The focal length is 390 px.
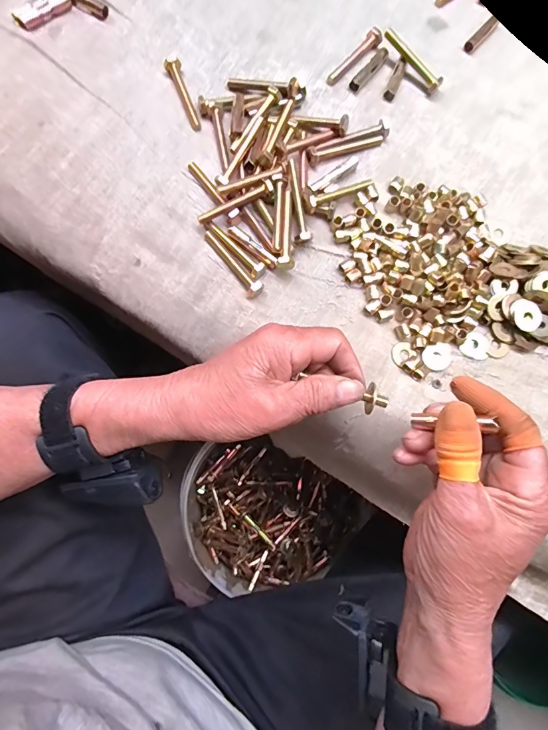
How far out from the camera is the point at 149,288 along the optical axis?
0.315 metres

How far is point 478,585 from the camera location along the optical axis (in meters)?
0.204

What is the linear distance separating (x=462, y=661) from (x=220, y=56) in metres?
0.490

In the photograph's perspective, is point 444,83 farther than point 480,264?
Yes

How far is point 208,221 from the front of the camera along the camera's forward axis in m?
0.317

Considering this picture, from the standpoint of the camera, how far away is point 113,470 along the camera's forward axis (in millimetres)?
274

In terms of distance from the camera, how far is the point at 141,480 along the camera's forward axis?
0.899 ft

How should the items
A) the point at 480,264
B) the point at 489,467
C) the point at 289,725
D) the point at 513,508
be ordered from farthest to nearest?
1. the point at 289,725
2. the point at 480,264
3. the point at 489,467
4. the point at 513,508

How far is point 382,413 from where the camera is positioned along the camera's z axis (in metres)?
0.300

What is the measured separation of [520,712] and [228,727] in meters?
0.712

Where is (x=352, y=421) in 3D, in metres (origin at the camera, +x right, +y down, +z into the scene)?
(0.060, 0.043, 0.302)

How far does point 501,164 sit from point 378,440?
0.265m

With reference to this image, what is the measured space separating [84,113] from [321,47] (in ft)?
0.731

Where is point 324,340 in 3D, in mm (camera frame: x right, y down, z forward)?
(31, -15, 240)

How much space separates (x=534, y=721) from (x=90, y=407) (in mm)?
968

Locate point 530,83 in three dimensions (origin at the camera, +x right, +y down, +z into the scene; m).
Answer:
(0.233, -0.257, 0.356)

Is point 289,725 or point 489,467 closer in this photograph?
point 489,467

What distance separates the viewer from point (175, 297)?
0.313m

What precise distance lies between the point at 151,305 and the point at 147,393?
0.101 metres

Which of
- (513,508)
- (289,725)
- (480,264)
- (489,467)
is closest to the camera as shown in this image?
(513,508)

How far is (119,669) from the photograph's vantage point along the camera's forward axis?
0.301m

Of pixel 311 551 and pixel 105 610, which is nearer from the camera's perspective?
pixel 105 610

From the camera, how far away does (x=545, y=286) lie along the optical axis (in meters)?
0.304
